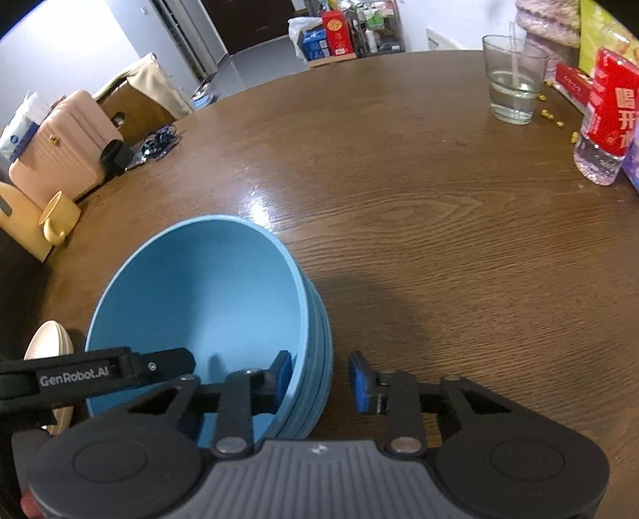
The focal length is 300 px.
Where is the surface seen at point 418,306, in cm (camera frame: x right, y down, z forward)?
(7.4, 1.5, 21.8)

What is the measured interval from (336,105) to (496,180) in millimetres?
262

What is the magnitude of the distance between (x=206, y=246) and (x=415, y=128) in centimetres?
29.2

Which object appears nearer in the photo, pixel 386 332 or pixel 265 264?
pixel 265 264

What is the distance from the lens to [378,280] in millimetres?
237

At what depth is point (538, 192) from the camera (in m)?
0.232

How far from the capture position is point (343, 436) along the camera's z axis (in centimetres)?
19.0

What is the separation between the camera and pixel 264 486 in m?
0.044

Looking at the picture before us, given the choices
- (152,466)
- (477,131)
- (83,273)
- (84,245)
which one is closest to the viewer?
(152,466)

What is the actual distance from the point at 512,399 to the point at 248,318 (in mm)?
192

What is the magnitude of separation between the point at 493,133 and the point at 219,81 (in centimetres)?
379.5

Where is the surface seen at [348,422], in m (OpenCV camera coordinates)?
(0.019, 0.094, 0.193)

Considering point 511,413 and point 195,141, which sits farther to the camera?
point 195,141

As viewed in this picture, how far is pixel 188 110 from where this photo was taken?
666 mm

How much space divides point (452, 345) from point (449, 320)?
0.020m

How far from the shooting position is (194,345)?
190 millimetres

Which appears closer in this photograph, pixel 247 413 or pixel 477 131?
pixel 247 413

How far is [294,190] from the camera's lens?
313 millimetres

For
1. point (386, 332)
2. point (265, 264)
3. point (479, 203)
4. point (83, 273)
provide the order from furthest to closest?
point (83, 273)
point (479, 203)
point (386, 332)
point (265, 264)

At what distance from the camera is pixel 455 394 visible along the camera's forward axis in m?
0.077

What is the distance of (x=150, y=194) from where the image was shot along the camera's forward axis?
0.418 meters

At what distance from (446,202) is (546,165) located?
0.491 ft

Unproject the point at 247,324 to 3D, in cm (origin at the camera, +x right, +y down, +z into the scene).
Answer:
(-4.7, 2.4, 18.6)
